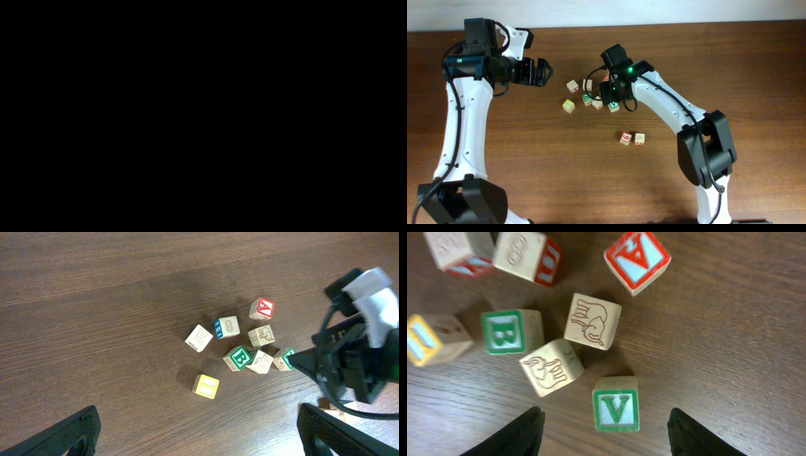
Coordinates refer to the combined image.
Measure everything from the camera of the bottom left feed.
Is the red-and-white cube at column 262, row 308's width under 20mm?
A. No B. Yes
A. No

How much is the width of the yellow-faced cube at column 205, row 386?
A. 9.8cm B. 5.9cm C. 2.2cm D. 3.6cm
D. 3.6cm

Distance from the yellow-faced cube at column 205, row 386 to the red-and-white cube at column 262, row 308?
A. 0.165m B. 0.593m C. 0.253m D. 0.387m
A. 0.165m

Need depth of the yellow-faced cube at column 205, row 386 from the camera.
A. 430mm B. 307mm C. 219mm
B. 307mm

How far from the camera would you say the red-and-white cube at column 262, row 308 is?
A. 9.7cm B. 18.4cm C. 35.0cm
C. 35.0cm

